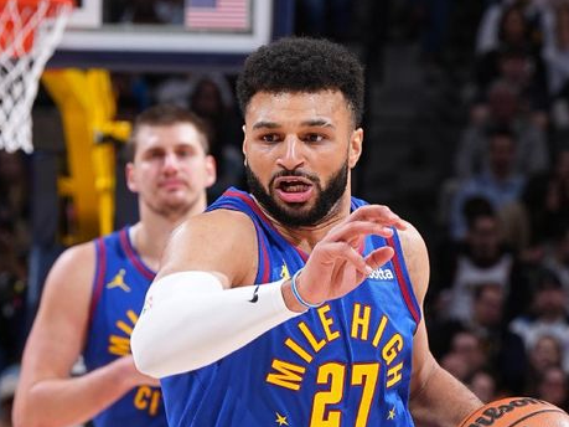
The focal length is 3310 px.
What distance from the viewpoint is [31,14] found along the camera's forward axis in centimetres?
1441

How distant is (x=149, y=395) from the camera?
11.5m

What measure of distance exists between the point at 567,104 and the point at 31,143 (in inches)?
444

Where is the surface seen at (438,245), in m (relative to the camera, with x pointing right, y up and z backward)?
(1.10, -0.23, -23.60)

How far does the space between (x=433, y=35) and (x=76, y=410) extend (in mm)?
16768

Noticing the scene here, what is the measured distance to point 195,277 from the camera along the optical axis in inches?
292

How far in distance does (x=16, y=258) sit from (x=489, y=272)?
131 inches

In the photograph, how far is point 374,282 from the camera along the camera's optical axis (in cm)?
811

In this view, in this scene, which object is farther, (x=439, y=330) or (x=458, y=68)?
(x=458, y=68)

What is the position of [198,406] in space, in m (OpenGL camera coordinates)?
(-0.21, -0.46, -7.95)

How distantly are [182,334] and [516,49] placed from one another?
18.6m

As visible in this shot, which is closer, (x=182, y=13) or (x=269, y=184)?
(x=269, y=184)

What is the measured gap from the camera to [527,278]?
73.6 feet

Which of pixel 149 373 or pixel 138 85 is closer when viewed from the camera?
pixel 149 373

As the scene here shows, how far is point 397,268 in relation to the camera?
27.1 feet

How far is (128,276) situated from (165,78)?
12904mm

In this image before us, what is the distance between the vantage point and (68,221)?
600 inches

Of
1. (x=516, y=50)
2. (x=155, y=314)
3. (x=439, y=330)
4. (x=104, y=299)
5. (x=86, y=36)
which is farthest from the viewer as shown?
(x=516, y=50)

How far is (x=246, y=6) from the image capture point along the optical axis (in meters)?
14.7

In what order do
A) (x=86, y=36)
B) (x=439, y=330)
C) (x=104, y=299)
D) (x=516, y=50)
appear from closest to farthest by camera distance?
(x=104, y=299) → (x=86, y=36) → (x=439, y=330) → (x=516, y=50)

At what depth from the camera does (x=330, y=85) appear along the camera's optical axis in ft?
25.6

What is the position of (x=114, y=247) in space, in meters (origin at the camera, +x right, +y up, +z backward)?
(-0.61, -0.12, -11.89)

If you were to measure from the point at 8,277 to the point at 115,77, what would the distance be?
1.78 m
